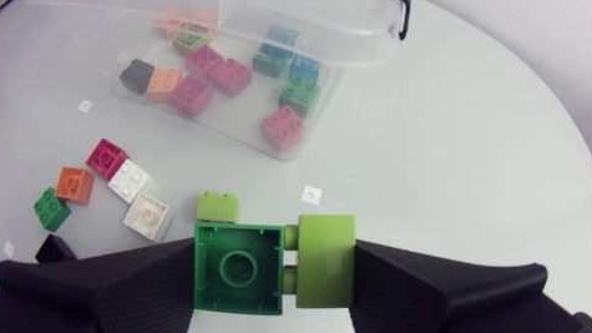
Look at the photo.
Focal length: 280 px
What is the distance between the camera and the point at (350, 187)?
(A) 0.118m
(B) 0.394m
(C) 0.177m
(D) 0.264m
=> D
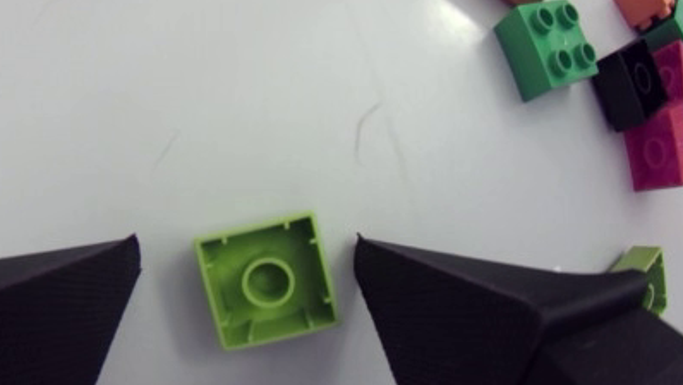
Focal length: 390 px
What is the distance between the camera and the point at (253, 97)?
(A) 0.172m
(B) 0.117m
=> B
